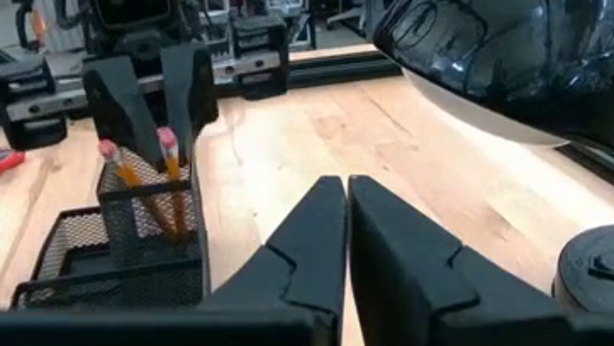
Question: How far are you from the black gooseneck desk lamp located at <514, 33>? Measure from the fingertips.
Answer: 14.7 centimetres

